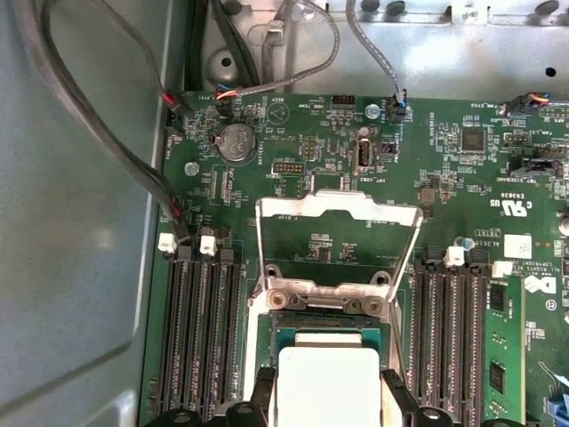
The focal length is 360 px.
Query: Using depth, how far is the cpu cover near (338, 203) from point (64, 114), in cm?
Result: about 9.8 cm
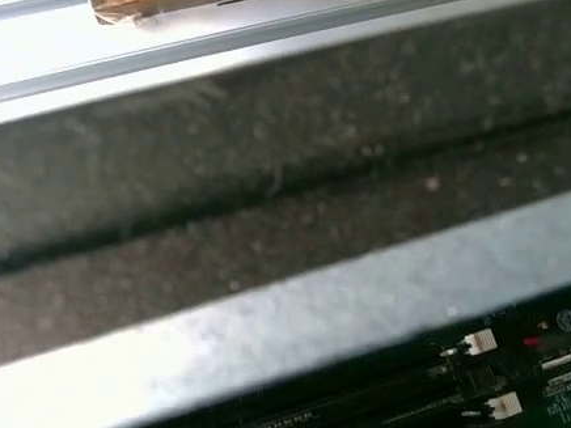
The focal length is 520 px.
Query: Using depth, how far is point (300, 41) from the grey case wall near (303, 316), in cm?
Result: about 22.1 cm
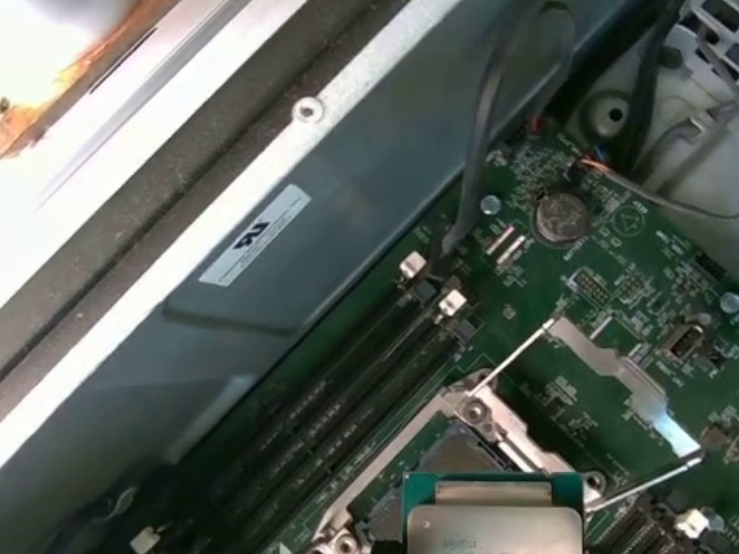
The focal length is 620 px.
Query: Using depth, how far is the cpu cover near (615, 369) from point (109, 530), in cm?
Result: about 20.8 cm
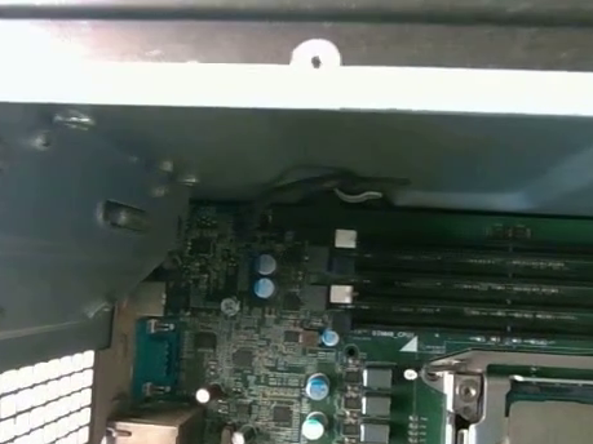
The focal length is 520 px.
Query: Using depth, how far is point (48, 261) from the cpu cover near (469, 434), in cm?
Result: about 15.3 cm
